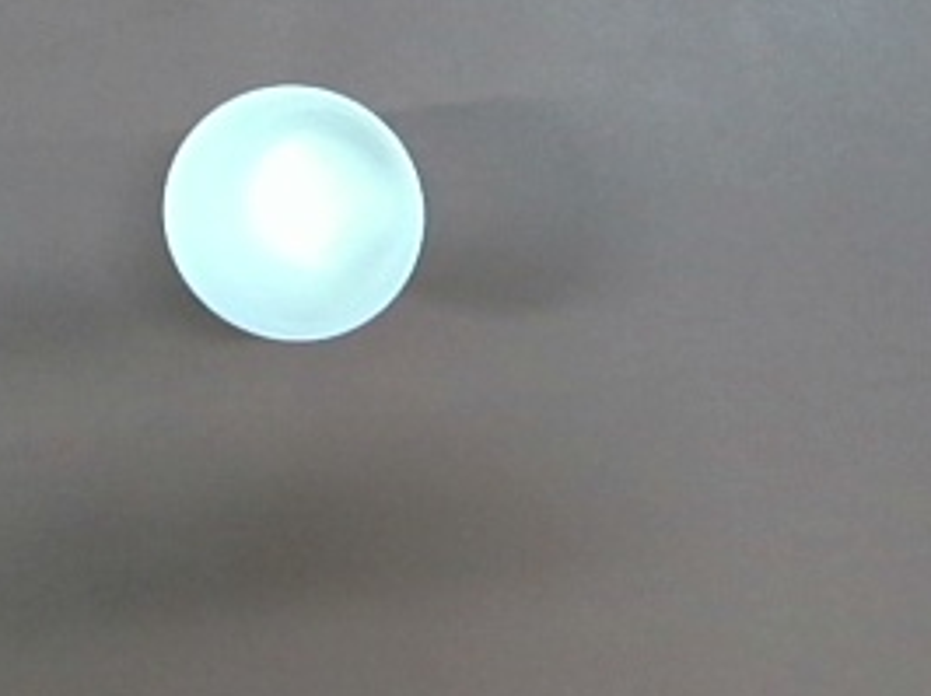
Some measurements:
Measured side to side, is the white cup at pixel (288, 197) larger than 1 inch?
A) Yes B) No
A

